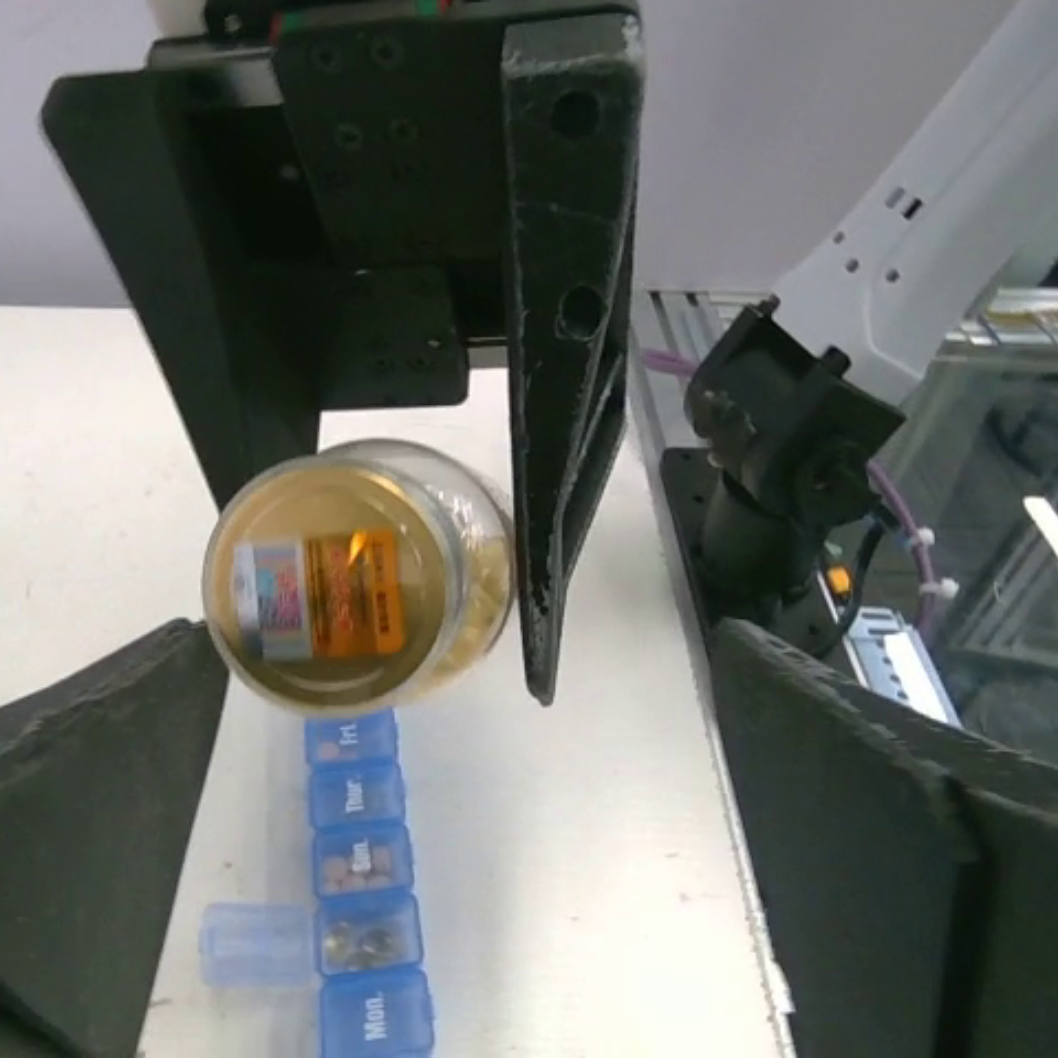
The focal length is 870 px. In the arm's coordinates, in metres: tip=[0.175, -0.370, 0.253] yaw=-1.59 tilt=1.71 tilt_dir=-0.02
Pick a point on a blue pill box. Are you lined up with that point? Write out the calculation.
Blue pill box: at (378, 1015)
Going straight down, the gripper lands at: (464, 642)
Offset right in the picture ≈ -0.026 m
Offset up in the picture ≈ 0.009 m (measured in the arm's xy plane; from this camera angle, the point appears below the landing spot)
Picture right, in the arm's axes = (cos(yaw), sin(yaw)) = (cos(-1.59), sin(-1.59)) = (-0.019, -1.000)
Picture up, in the arm's axes = (-sin(yaw), cos(yaw)) = (1.000, -0.019)
Move = offset right · picture right + offset up · picture up = -0.026 · (-0.019, -1.000) + 0.009 · (1.000, -0.019) = (0.009, 0.026) m
New position = tip + move = (0.175, -0.370) + (0.009, 0.026) = (0.184, -0.344) m
Length of the move = √(0.009² + 0.026²) = 0.028 m
Lined up (within 0.02 m)? 0.028 ≥ 0.02, so no
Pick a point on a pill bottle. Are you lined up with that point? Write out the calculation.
Pill bottle: at (358, 567)
Going straight down, the gripper lands at: (464, 642)
Offset right in the picture ≈ -0.016 m
Offset up in the picture ≈ -0.006 m (measured in the arm's xy plane; from this camera angle, the point appears above the landing spot)
Picture right, in the arm's axes = (cos(yaw), sin(yaw)) = (cos(-1.59), sin(-1.59)) = (-0.019, -1.000)
Picture up, in the arm's axes = (-sin(yaw), cos(yaw)) = (1.000, -0.019)
Move = offset right · picture right + offset up · picture up = -0.016 · (-0.019, -1.000) + (-0.006) · (1.000, -0.019) = (-0.006, 0.016) m
New position = tip + move = (0.175, -0.370) + (-0.006, 0.016) = (0.169, -0.354) m
Length of the move = √((-0.006)² + 0.016²) = 0.017 m
Lined up (within 0.02 m)? 0.017 < 0.02, so yes
